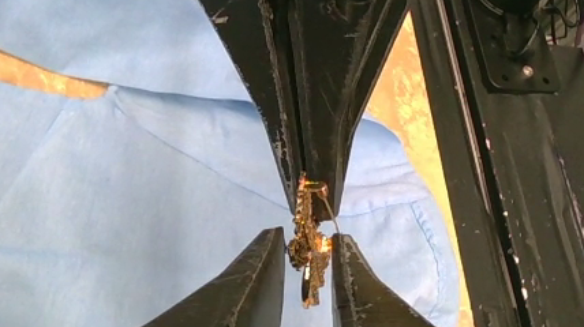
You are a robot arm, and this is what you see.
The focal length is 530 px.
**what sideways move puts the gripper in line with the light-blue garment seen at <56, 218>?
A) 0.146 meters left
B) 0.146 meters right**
A

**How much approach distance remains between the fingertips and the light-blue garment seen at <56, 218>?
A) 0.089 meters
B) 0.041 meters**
A

